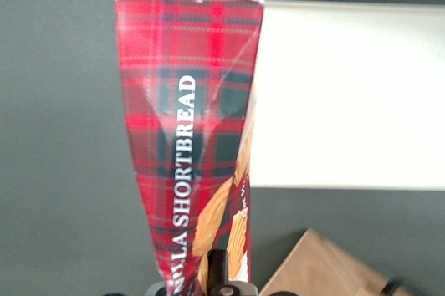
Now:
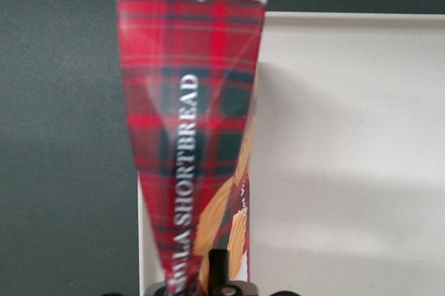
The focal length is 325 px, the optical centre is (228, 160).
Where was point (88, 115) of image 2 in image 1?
hidden
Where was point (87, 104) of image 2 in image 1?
hidden
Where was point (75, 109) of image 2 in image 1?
hidden
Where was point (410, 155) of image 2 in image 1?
[352, 67]
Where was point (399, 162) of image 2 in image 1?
[347, 71]
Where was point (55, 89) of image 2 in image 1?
hidden
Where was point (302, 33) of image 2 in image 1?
[305, 10]
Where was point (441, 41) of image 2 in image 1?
[367, 14]
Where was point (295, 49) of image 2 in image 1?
[302, 17]
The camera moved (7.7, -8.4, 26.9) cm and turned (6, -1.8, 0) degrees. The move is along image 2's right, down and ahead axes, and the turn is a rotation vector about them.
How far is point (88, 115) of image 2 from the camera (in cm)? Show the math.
Same point in image 1: hidden, so can't triangulate
Depth by eye ≈ 21.7 cm
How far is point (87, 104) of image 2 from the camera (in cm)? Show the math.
Same point in image 1: hidden, so can't triangulate
Depth by eye ≈ 21.6 cm
